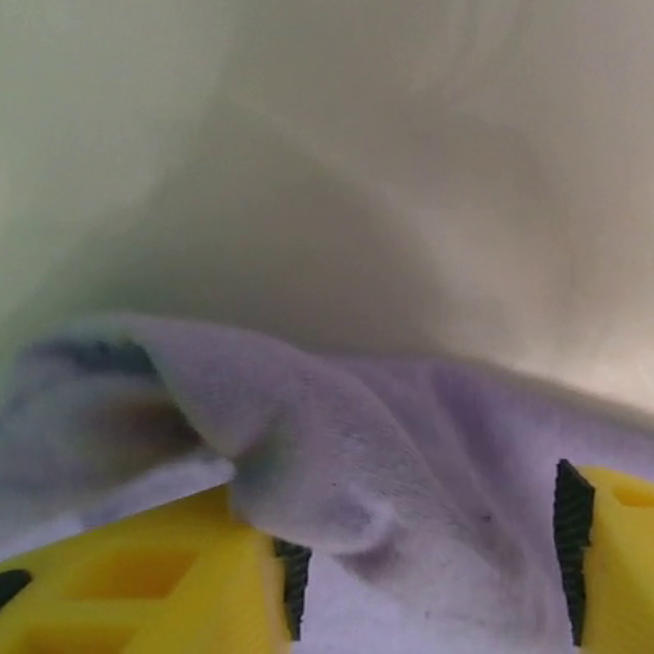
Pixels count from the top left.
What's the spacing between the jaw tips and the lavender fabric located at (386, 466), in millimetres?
14

